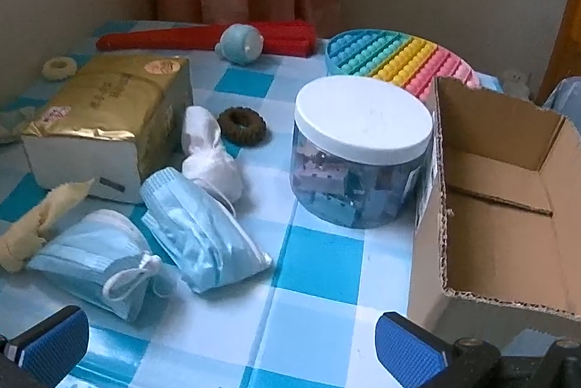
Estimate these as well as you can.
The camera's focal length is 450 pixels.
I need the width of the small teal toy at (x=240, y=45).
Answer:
~0.048m
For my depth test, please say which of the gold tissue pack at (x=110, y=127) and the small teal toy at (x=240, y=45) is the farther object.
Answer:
the small teal toy
